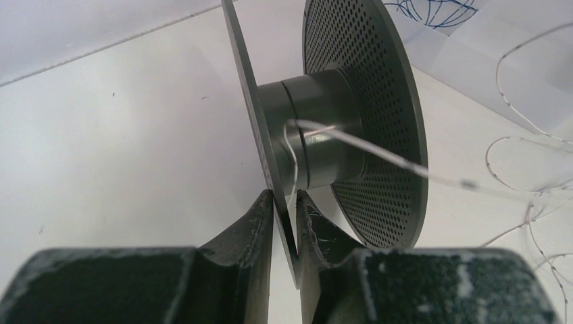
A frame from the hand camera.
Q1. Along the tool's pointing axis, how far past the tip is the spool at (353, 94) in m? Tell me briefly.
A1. About 0.051 metres.

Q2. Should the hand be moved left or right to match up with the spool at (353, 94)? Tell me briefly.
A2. My answer: right.

